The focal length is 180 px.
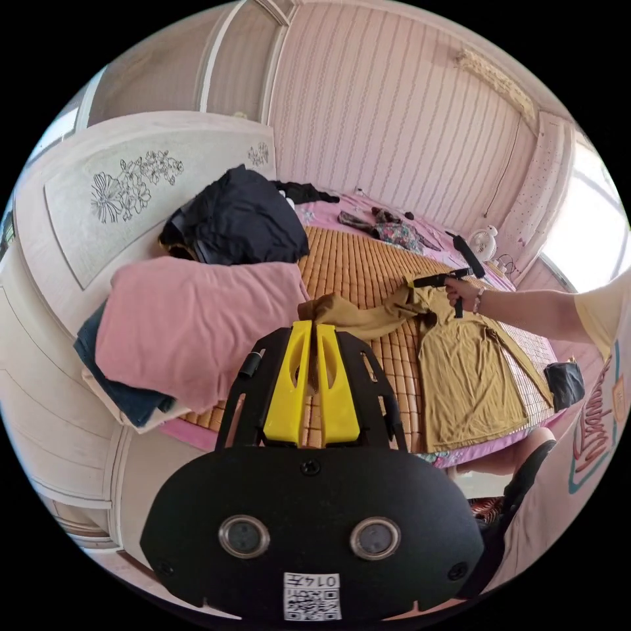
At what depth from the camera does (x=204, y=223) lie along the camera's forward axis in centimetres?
41.8

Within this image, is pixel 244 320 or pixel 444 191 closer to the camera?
pixel 244 320

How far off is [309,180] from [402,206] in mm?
1135

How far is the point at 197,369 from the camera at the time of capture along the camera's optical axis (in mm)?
278

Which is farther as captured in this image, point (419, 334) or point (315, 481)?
point (419, 334)

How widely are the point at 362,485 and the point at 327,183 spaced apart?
237.2cm

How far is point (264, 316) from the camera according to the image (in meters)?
0.423

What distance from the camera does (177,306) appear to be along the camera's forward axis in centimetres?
29.7

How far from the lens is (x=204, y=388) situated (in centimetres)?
27.7

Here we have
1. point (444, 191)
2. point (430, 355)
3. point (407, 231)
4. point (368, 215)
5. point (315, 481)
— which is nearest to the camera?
point (315, 481)

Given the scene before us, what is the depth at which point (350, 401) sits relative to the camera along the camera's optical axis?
0.073 metres

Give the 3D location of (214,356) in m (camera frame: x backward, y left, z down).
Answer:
(-0.314, 0.196, 0.064)

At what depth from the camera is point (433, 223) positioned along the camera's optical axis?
1731 millimetres

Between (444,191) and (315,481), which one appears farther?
(444,191)

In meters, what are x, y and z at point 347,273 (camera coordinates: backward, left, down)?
(-0.657, -0.106, -0.178)

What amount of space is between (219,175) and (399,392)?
129.1 cm

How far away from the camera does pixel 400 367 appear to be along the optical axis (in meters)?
0.432

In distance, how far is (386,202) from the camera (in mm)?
1837

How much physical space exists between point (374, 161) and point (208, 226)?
6.759 ft

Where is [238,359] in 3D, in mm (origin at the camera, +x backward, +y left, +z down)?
(-345, 160, 73)

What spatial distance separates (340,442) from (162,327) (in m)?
0.337

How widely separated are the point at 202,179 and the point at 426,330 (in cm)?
119.3

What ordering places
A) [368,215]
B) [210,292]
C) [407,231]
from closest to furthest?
[210,292] < [407,231] < [368,215]
